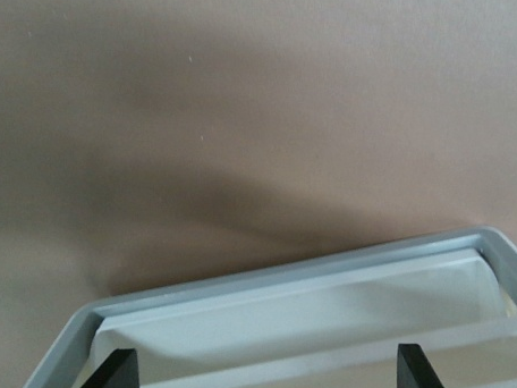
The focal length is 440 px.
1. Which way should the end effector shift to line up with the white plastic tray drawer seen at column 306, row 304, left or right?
right
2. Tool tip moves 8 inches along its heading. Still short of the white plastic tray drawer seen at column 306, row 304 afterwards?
no
